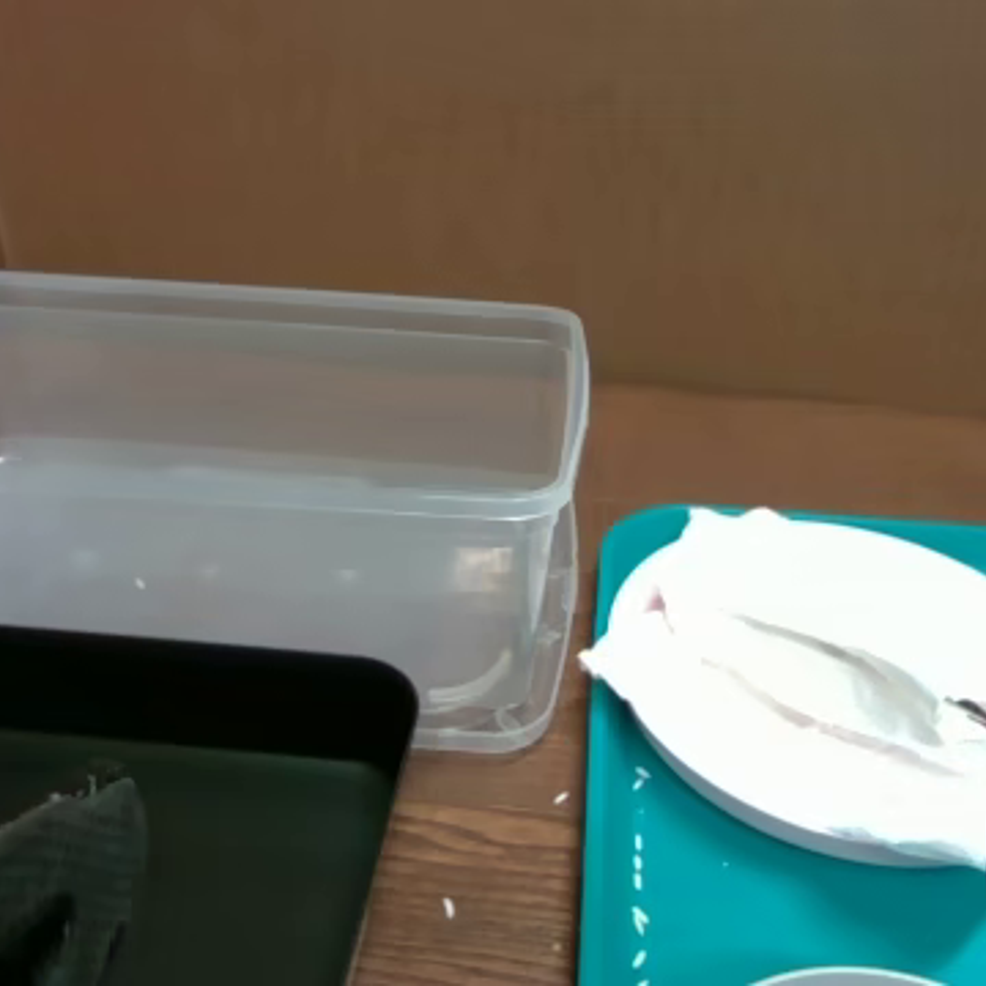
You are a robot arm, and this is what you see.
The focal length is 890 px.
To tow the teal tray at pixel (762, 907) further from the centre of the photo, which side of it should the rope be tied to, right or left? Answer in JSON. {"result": "right"}
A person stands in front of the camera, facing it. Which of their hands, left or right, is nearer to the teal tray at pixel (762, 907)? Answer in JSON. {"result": "left"}
